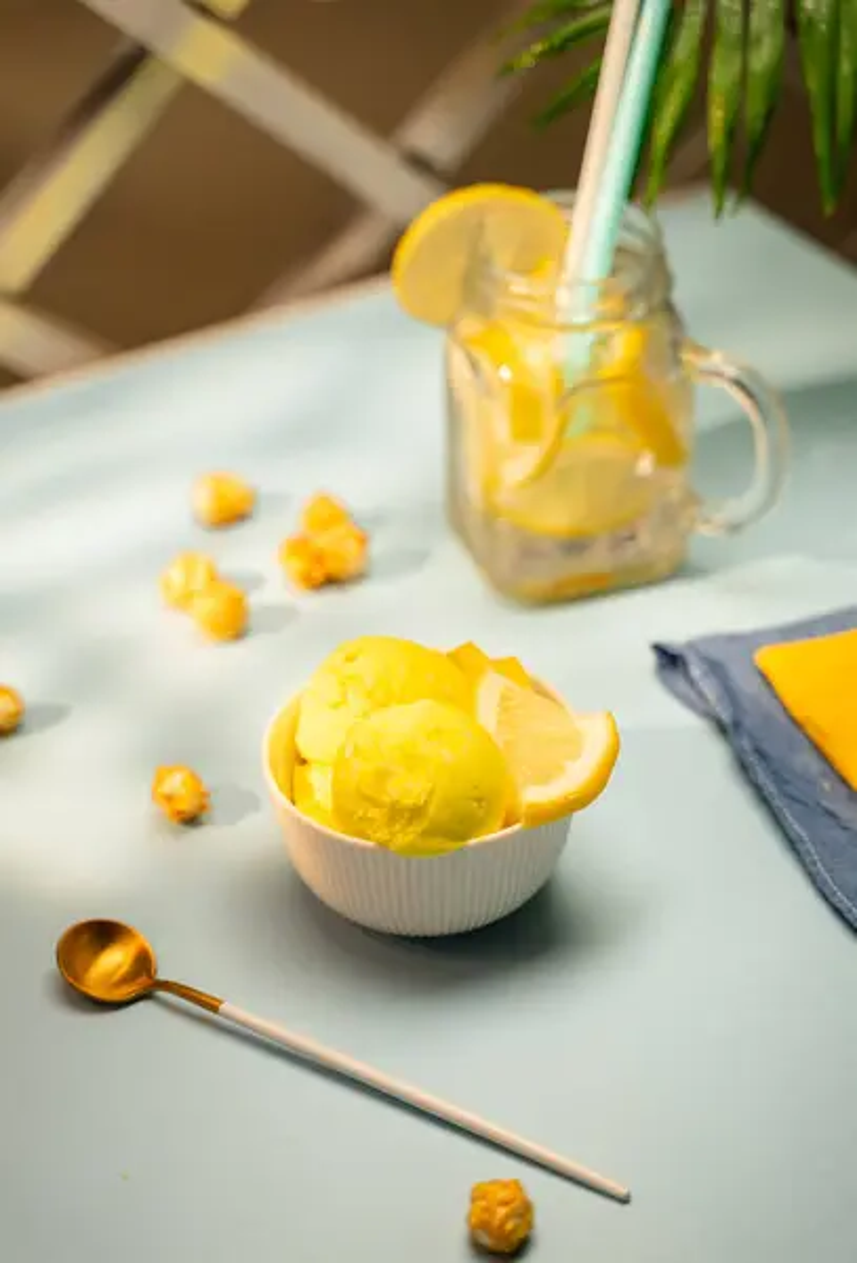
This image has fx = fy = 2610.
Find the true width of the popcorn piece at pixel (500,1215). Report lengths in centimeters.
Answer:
About 2.0 cm across.
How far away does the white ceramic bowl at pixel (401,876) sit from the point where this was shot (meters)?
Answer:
About 0.770 m from the camera.
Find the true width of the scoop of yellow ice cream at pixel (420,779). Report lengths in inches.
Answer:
Around 2.0 in across.
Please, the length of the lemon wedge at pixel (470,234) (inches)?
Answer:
2.6 in, roughly.
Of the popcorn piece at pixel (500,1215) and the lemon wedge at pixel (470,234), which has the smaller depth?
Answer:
The nearer one is the popcorn piece.
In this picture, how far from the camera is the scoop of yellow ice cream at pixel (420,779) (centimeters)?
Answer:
It's 75.4 cm away.
